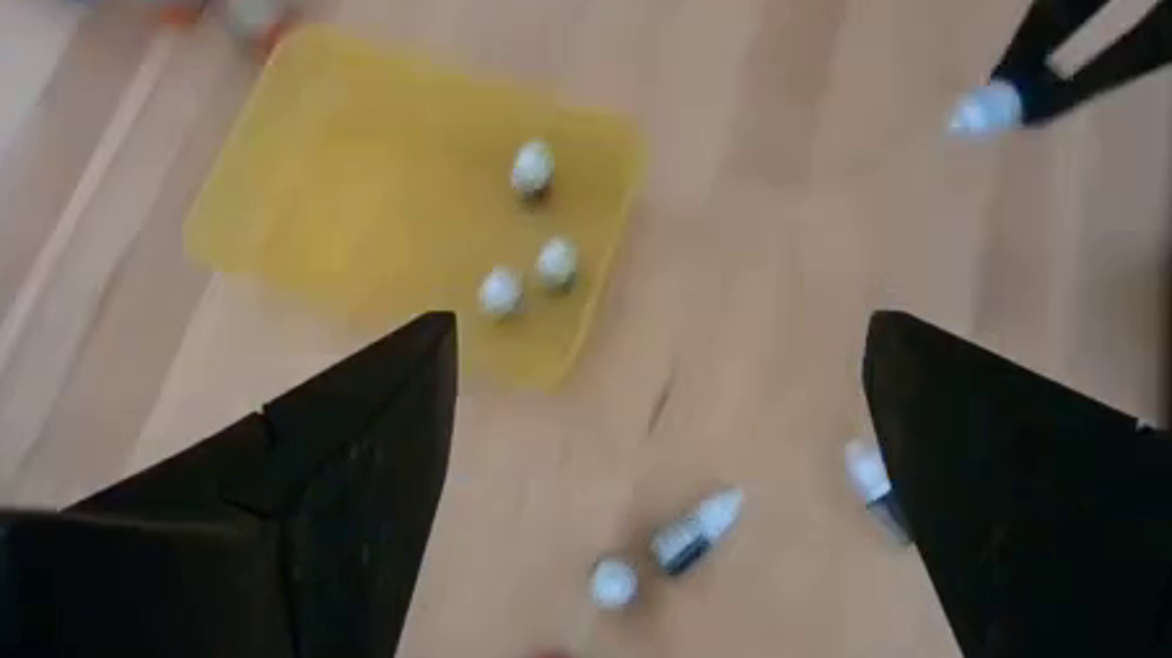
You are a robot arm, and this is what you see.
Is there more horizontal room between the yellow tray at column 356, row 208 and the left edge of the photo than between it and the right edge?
No
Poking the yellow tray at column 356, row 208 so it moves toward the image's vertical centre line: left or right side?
Left
